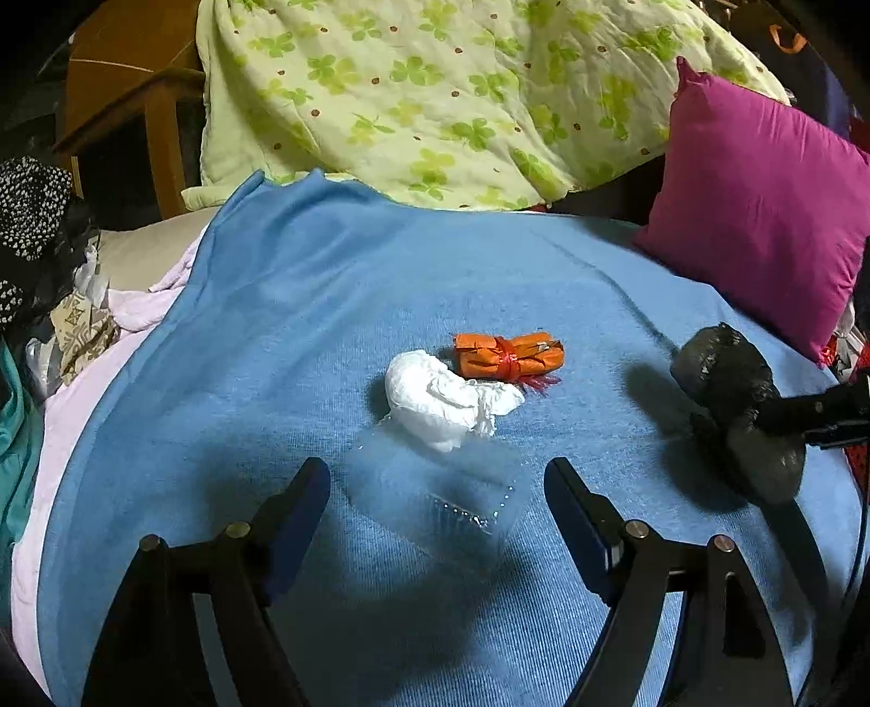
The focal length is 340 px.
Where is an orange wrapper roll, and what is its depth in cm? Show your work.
Location: (509, 357)
Endpoints: (457, 361), (564, 359)
Size in pixels = sqrt((564 - 457)^2 + (361 - 359)^2) = 107 px
Actual size ≈ 7.0 cm
Depth = focal length * actual size / size in pixels = 340 * 7.0 / 107 = 22.2 cm
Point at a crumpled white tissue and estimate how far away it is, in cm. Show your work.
Location: (446, 397)
Endpoints: (384, 382), (495, 425)
Size in pixels = sqrt((495 - 384)^2 + (425 - 382)^2) = 119 px
Actual size ≈ 6.2 cm
Depth = focal length * actual size / size in pixels = 340 * 6.2 / 119 = 17.7 cm
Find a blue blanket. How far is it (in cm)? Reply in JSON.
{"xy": [272, 327], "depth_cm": 25.9}
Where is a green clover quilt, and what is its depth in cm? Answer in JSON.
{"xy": [435, 93], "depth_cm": 59.6}
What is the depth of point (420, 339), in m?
0.25
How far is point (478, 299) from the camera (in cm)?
29.2
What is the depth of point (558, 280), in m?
0.32
